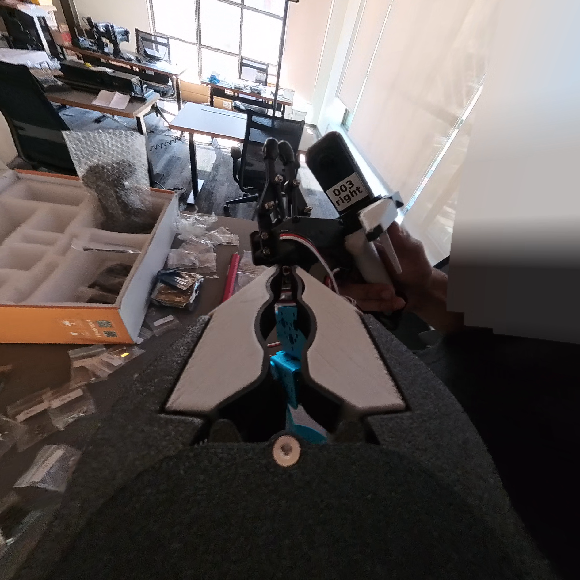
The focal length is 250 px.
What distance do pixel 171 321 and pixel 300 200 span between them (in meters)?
0.332

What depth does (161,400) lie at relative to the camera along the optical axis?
6.5cm

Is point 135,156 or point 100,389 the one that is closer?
point 100,389

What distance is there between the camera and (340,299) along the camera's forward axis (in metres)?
0.104

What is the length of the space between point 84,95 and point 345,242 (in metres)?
2.793

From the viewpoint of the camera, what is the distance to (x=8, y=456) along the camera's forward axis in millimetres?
270

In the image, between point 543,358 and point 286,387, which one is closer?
point 286,387

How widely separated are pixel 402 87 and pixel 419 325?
8.984ft

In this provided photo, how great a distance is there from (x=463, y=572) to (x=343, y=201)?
29.6 cm

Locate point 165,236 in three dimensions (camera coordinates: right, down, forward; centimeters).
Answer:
(-24.8, -10.7, 49.8)

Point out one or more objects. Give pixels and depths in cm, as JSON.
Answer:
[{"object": "blue metal bracket", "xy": [287, 331], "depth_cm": 15.7}, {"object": "red pen", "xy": [231, 276], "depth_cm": 49.8}]

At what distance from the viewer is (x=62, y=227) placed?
0.451 meters

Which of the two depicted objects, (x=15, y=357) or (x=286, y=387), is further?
(x=15, y=357)

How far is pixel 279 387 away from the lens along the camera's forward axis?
160mm

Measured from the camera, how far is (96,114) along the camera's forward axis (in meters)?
3.577

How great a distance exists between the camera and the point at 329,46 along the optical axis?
4713 mm

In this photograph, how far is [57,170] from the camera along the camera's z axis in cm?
185.6

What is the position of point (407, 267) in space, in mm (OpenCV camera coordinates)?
(130, -24, 270)
